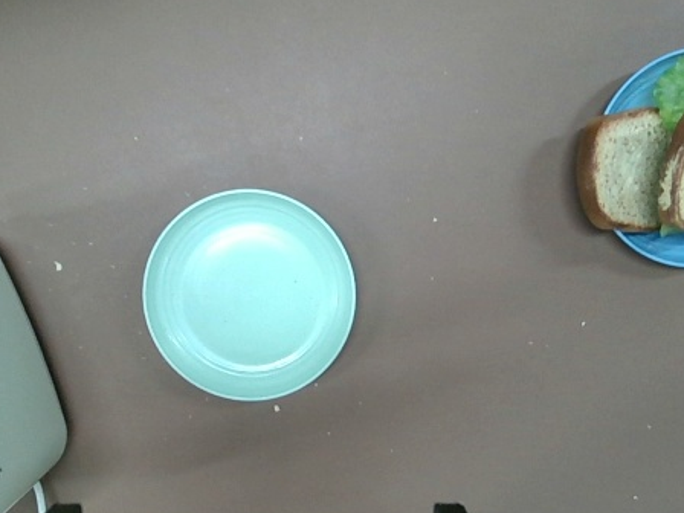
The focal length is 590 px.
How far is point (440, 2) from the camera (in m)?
0.54
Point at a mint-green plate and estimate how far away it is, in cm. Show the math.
Position in the image: (248, 277)
Opposite edges: (144, 294), (354, 294)
Apparent size = 354 - 144 = 210 px
True size ≈ 19.6 cm
Depth = focal length · true size / apparent size = 590 · 19.6 / 210 = 55.1 cm
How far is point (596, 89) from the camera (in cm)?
54.7
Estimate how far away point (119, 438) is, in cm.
59.0
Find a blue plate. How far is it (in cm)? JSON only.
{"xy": [681, 251], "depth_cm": 54.9}
